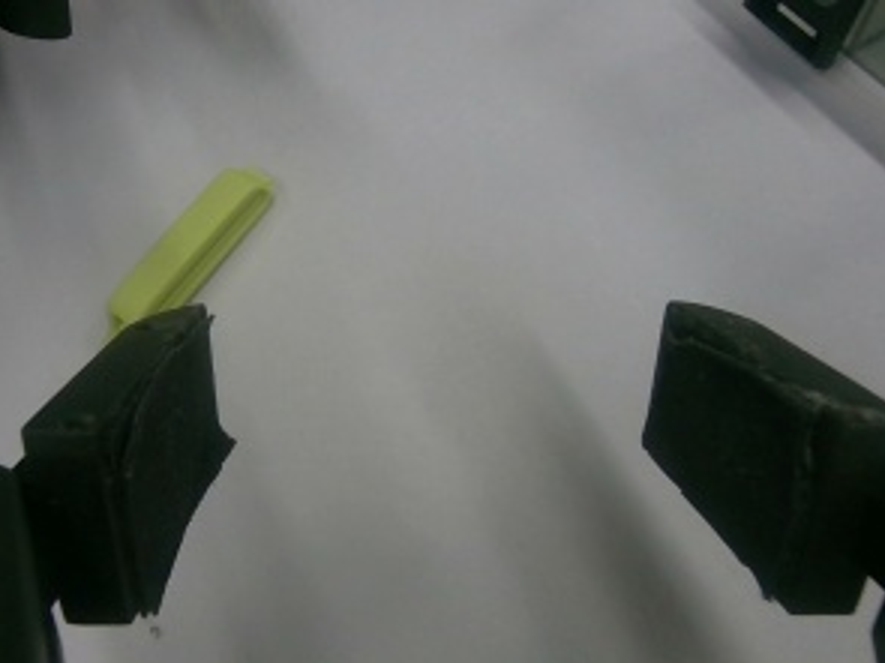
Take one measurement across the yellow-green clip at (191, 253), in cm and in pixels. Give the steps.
Real size ≈ 1.6 cm
Endpoints: (166, 231), (211, 271)
Apparent size = √((211 - 166)² + (271 - 231)²) = 60 px
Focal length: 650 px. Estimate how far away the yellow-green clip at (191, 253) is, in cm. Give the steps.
Distance from the camera = focal length · real size / apparent size = 650 · 1.6 / 60 = 17.3 cm
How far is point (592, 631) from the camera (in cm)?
12.8
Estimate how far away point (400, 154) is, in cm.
17.9
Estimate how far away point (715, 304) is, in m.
0.144
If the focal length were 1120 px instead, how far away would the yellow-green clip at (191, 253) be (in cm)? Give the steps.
Distance from the camera = focal length · real size / apparent size = 1120 · 1.6 / 60 = 29.9 cm
